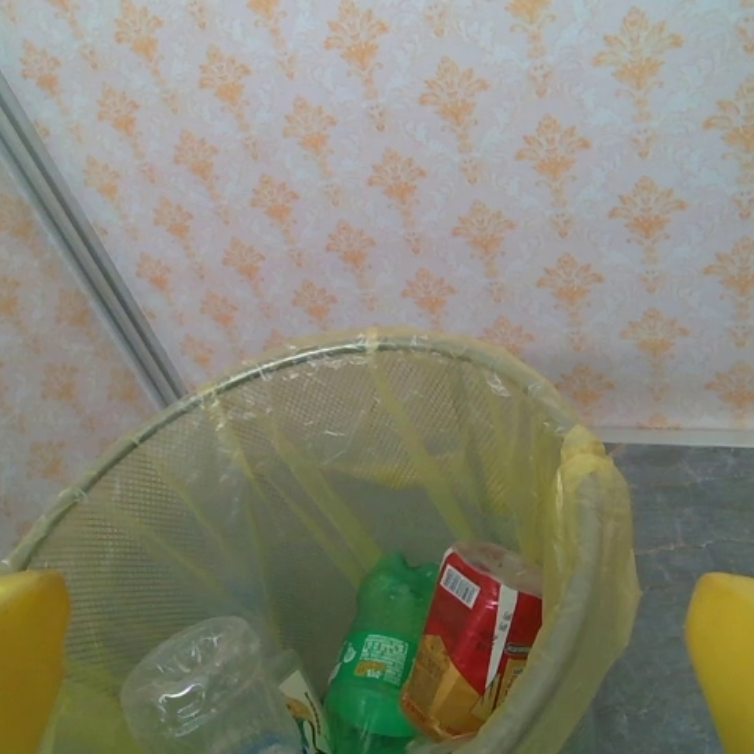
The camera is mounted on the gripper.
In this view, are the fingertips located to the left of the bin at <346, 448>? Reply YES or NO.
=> NO
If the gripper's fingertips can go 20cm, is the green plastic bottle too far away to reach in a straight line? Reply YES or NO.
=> YES
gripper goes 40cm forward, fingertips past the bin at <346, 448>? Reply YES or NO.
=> YES
